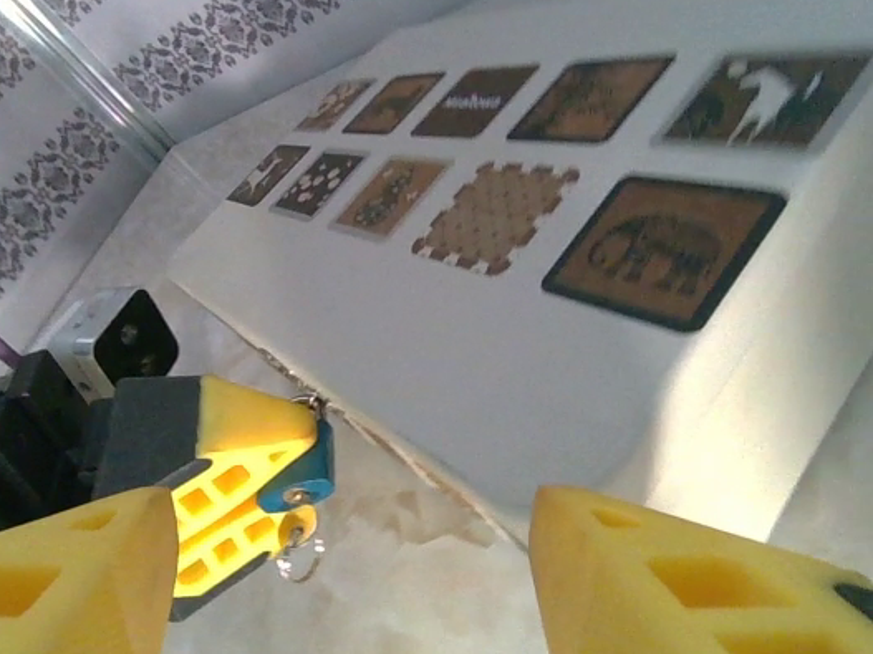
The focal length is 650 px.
- Do you know how far the fingertips are from the blue padlock at (x=310, y=452)? Answer in a sentence.
- The blue padlock at (x=310, y=452) is located 112 millimetres from the end effector's fingertips.
- The gripper needs to line up with the small key at (x=299, y=527); what side-to-side move does that take? Answer in a sentence.
- Centering the tool tip on the small key at (x=299, y=527) calls for a sideways translation of 17 millimetres left.
- Robot self-check: advance 36 millimetres in gripper direction; still short of the cream box at (x=514, y=348)? Write 1 for yes and 0 for no.
- 1
- In this wrist-cam shot, is the cream box at (x=514, y=348) on the left or the right side of the fingers? Answer in a sentence.
- Horizontally, the cream box at (x=514, y=348) is offset from the gripper to the right.
- how far ahead of the gripper tips is the small key at (x=299, y=527) along its axis
Answer in a sentence.
- The small key at (x=299, y=527) lies ahead of the gripper tips, along the gripper axis, by 87 millimetres.
